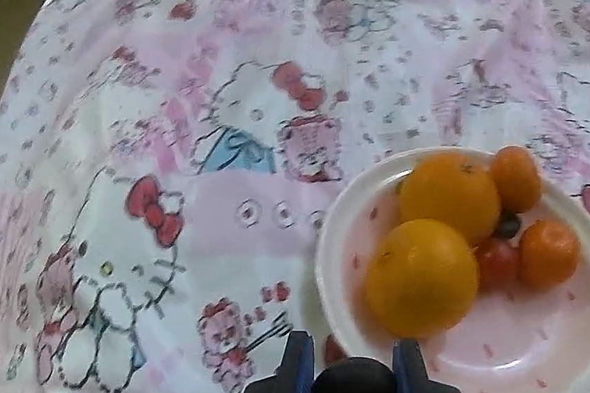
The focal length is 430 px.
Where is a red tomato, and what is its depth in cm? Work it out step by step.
Position in the image: (496, 257)
Opposite edges: (495, 239), (501, 286)
Size in the image = √((501 − 495)² + (286 − 239)²) = 47 px
True size ≈ 2.9 cm
Depth = focal length × true size ÷ size in the image = 430 × 2.9 ÷ 47 = 26.5 cm
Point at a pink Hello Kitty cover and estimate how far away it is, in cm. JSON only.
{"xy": [250, 44], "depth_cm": 35.9}
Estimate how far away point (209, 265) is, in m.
0.237
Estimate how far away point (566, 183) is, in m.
0.306
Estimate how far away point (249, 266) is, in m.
0.240
